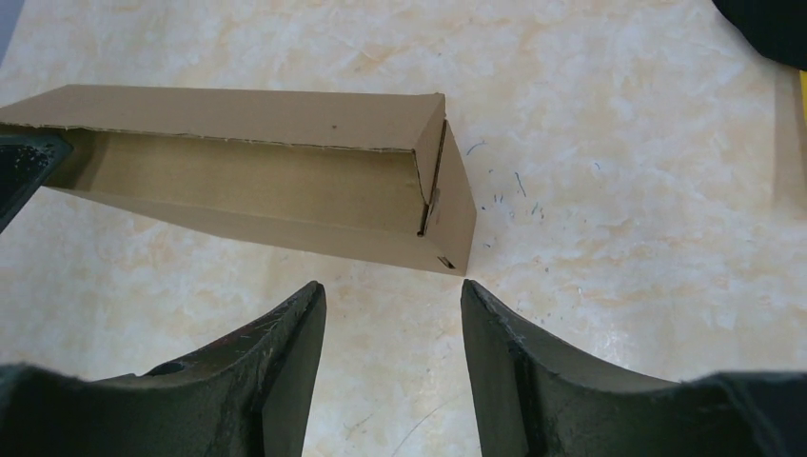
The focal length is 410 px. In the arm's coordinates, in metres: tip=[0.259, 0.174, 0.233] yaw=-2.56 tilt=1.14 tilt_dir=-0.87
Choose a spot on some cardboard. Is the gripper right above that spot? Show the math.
Cardboard: at (315, 171)
Spot straight below the gripper: (461, 319)
Gap right in the image ~ -0.052 m
Gap up in the image ~ 0.067 m
Image right, in the arm's axes = (cos(yaw), sin(yaw)) = (cos(-2.56), sin(-2.56)) = (-0.836, -0.549)
Image up, in the arm's axes = (-sin(yaw), cos(yaw)) = (0.549, -0.836)
Move = gap right * image right + gap up * image up = -0.052 * (-0.836, -0.549) + 0.067 * (0.549, -0.836) = (0.080, -0.027) m
New position = tip + move = (0.259, 0.174) + (0.080, -0.027) = (0.339, 0.147) m
Length of the move = sqrt(0.080**2 + (-0.027)**2) = 0.084 m
Lined up (within 0.02 m)? 0.084 >= 0.02, so no
